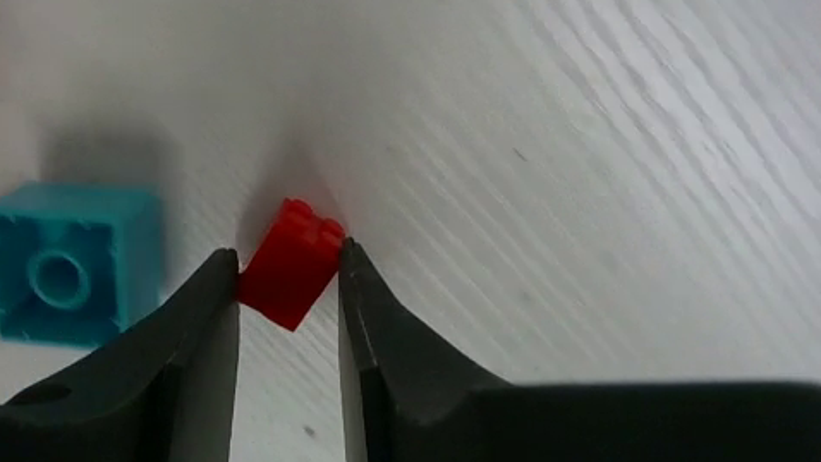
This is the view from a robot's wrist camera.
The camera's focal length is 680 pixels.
If the teal brick at pixel 71,261 rolls and bumps the tiny red lego at pixel 291,256, does the tiny red lego at pixel 291,256 get pushed right or left as the camera sees it? Answer: right
To widen the gap between the tiny red lego at pixel 291,256 and the teal brick at pixel 71,261 by nudging only the teal brick at pixel 71,261, which side of the teal brick at pixel 71,261 do you touch, right or left, in the camera's view? Answer: right
